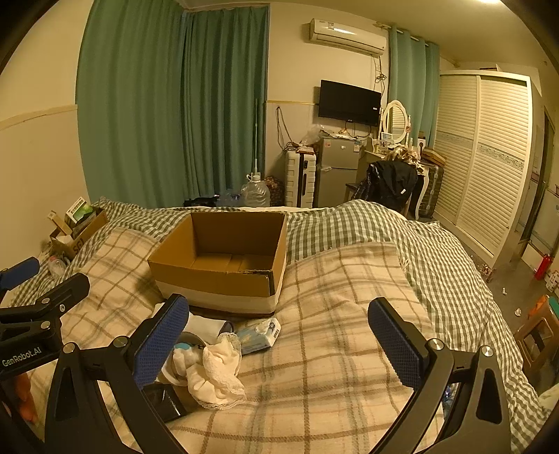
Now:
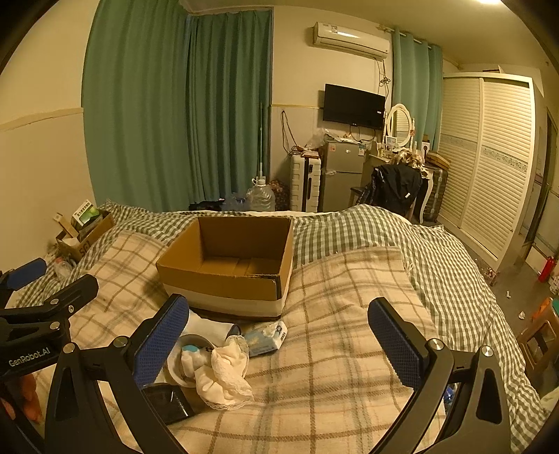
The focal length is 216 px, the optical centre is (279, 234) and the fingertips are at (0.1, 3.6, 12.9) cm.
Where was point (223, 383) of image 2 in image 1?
[215, 382]
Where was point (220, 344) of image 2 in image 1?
[212, 341]
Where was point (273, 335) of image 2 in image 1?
[266, 332]
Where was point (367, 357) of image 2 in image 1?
[363, 355]
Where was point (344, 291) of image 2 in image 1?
[339, 287]
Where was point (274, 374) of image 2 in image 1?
[267, 372]
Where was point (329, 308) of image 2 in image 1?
[324, 305]
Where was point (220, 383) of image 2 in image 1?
[212, 382]
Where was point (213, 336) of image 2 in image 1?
[205, 333]
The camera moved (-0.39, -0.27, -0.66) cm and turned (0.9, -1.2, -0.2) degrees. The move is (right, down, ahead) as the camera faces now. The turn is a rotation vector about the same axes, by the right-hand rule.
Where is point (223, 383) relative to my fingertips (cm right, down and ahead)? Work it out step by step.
Same point in image 1: (215, 382)
Lens distortion: too large to triangulate
Estimated depth ≈ 18.2 cm
Right of the camera ≈ -5.8 cm
Down from the camera ≈ 15.7 cm
From the fingertips = (right, down, depth) − fingertips = (-5.8, 15.7, 18.2) − (0.1, 3.6, 12.9) = (-5.9, 12.1, 5.3) cm
Between the fingers? no
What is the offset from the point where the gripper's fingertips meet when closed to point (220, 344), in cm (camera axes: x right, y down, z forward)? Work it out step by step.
Same point in image 1: (212, 341)
Lens distortion: too large to triangulate
Estimated depth ≈ 26.4 cm
Right of the camera ≈ -8.2 cm
Down from the camera ≈ 15.2 cm
From the fingertips = (right, down, depth) − fingertips = (-8.2, 15.2, 26.4) − (0.1, 3.6, 12.9) = (-8.3, 11.6, 13.5) cm
Between the fingers? no
